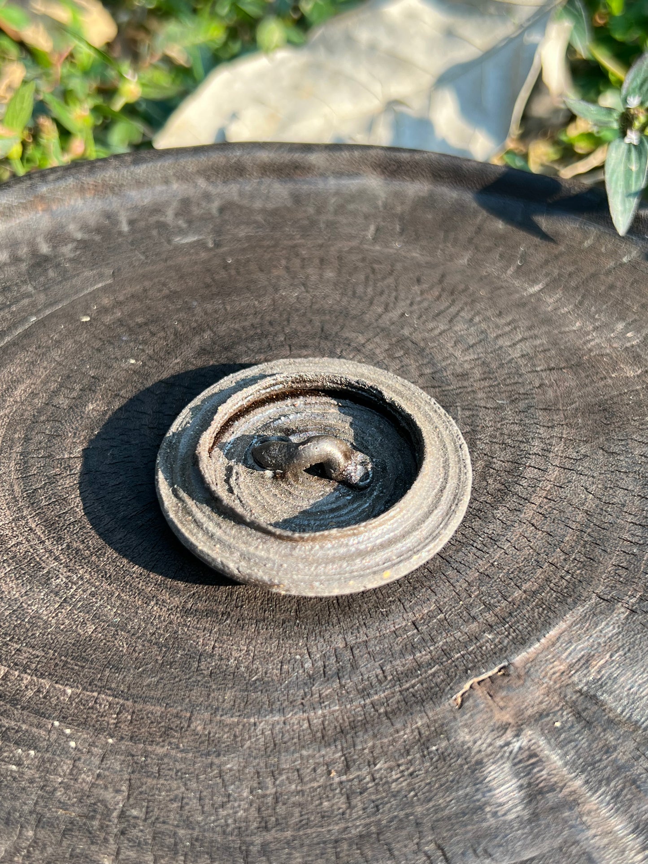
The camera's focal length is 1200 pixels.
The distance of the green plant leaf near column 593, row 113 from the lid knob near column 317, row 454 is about 14.8 cm.
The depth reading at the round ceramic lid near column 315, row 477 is 27.4 cm.
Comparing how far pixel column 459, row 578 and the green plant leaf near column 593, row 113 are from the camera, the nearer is pixel column 459, row 578.
